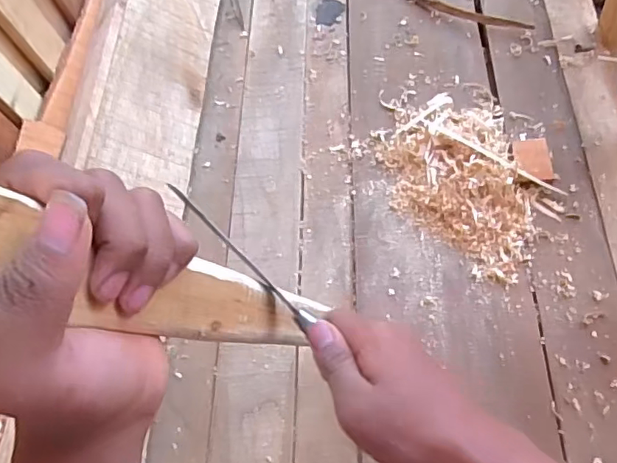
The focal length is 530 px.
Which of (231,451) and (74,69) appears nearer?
(231,451)

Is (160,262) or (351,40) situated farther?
(351,40)

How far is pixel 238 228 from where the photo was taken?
26.65 inches

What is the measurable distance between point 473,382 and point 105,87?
545 millimetres

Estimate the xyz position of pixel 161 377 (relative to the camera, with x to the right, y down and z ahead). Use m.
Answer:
(-0.067, 0.068, 0.256)

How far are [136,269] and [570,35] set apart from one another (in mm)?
734

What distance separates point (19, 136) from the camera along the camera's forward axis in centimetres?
64.7

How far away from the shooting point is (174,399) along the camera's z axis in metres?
0.58

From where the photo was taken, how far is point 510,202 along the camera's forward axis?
0.60 metres

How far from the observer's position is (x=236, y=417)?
560 millimetres

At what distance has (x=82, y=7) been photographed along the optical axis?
2.596 ft

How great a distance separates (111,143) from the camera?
2.199ft

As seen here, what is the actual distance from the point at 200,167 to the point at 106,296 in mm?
519

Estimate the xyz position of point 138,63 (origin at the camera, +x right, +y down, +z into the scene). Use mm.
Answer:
(-213, -214, 738)

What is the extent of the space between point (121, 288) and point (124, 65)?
0.56 metres

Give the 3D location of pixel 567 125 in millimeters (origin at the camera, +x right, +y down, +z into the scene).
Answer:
(334, -137, 655)

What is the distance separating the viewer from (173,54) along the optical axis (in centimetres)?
77.5

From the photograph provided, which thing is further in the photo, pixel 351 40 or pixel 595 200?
pixel 351 40

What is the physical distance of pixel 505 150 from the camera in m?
0.65

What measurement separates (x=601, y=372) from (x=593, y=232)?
0.538 ft

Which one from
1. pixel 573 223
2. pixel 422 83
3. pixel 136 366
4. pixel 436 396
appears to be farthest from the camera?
pixel 422 83

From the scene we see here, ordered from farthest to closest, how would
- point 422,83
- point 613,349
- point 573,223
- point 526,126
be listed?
point 422,83 > point 526,126 > point 573,223 > point 613,349

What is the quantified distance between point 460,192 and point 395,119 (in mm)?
153
